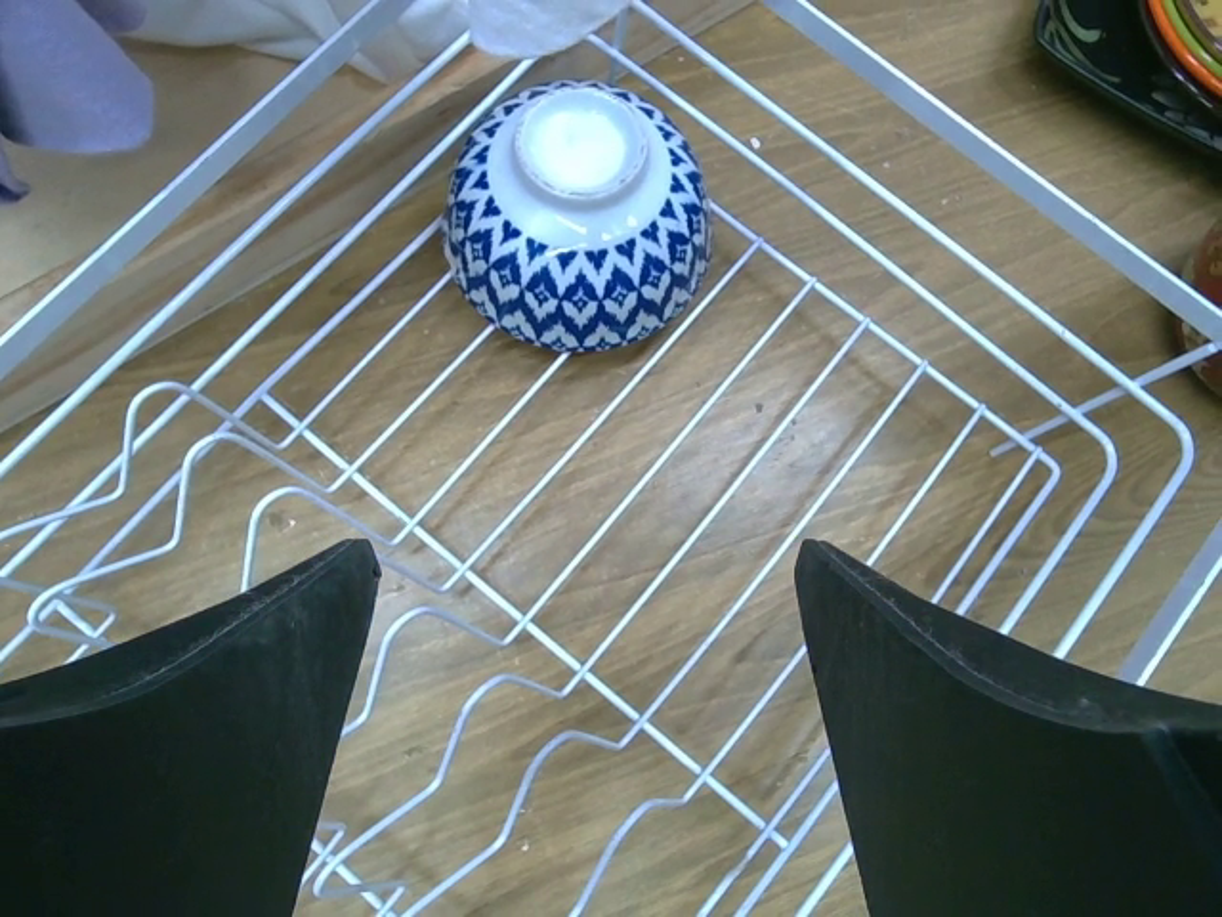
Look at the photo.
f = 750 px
camera to the blue-white bowl distance pls
In cm, please. -> roughly 27.3cm
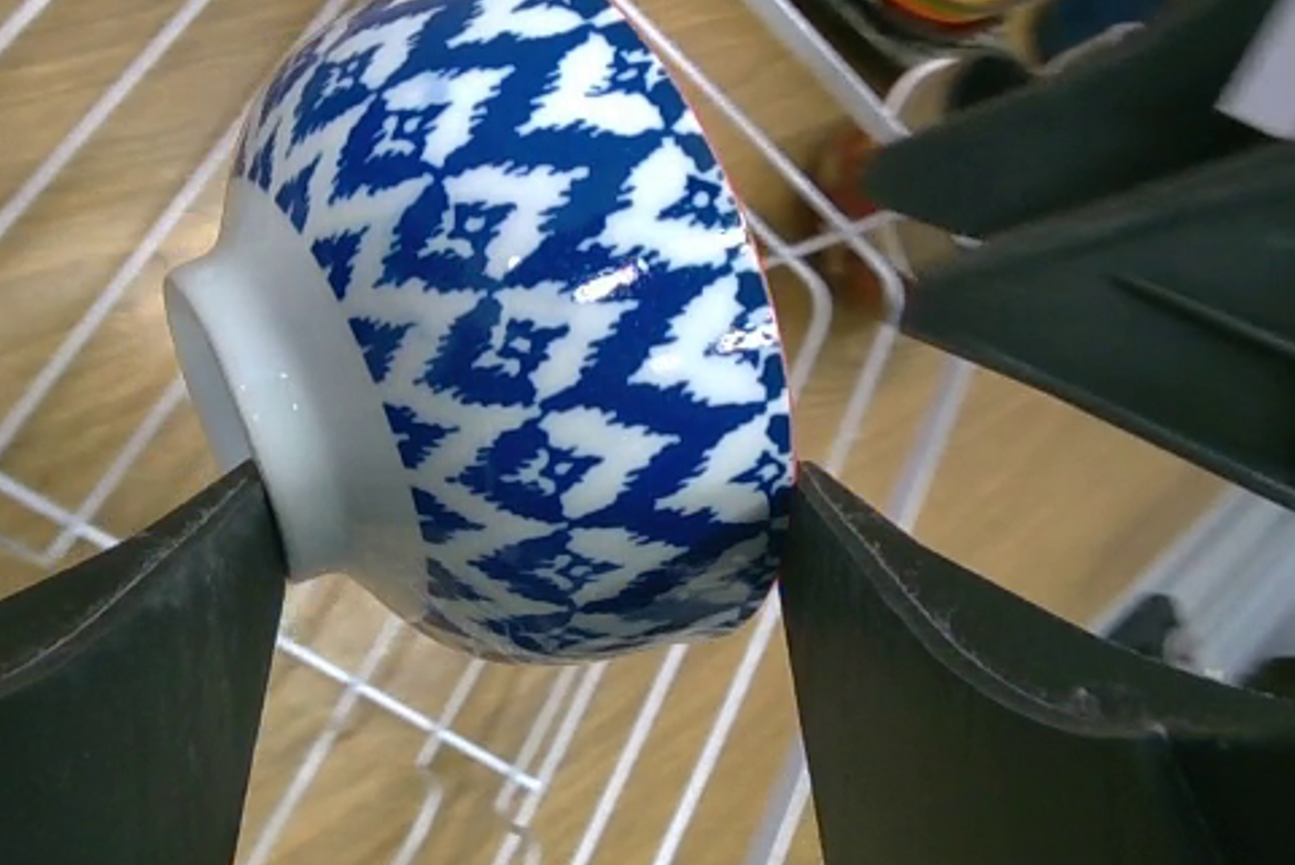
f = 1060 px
camera to the blue-white bowl distance pls
In cm, please. -> roughly 11.8cm
